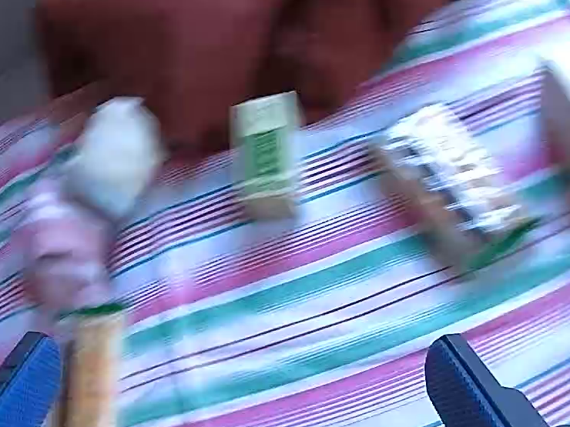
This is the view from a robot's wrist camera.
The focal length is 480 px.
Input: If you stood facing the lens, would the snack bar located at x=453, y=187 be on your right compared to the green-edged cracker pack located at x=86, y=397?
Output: no
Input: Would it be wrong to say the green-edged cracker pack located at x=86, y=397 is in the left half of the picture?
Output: no
